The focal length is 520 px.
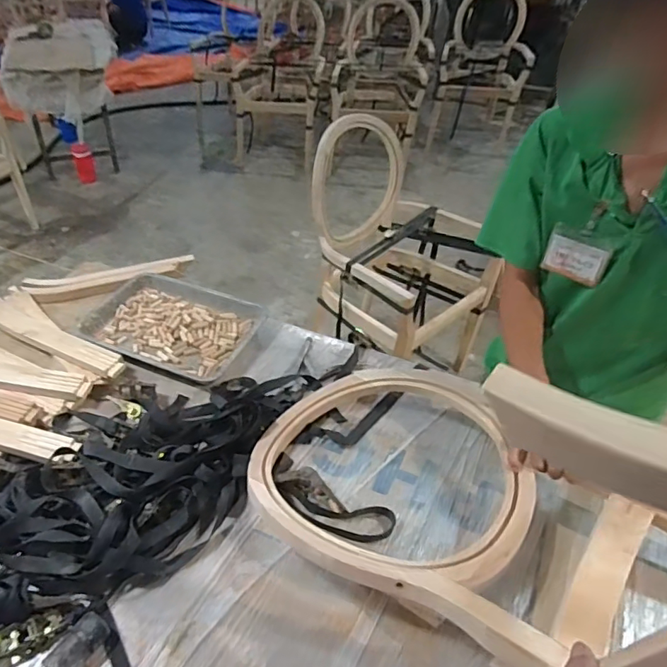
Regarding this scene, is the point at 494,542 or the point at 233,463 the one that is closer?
the point at 494,542

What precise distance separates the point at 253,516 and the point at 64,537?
30.7cm

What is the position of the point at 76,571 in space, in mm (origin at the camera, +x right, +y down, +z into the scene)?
(-388, 360, 683)

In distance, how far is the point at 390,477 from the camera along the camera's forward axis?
3.103 feet

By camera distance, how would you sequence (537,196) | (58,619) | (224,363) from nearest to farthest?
(58,619), (537,196), (224,363)

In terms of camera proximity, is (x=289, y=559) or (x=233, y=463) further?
(x=233, y=463)

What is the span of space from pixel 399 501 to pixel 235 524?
0.29 m

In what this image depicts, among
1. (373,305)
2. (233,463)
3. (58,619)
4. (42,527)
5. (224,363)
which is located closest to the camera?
(58,619)

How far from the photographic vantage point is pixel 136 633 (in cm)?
65.9

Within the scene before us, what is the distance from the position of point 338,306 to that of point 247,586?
129.4 centimetres

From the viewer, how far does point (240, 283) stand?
8.956 feet

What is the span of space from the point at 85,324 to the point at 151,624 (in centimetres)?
73.9

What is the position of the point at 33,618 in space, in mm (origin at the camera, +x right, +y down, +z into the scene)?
(-430, 410, 634)

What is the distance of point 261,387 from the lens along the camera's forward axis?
106.7 cm

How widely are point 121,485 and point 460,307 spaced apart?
1490 millimetres

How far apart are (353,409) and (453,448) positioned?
0.661 ft

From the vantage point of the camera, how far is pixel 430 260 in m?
2.24

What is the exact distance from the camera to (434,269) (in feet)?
7.44

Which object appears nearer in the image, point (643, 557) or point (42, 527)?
point (42, 527)

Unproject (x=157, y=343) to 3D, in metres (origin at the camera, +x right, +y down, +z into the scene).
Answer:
(-0.419, 0.028, 1.155)

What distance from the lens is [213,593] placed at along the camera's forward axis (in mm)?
724

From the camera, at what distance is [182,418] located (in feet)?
3.22

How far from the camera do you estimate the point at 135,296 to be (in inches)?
49.85
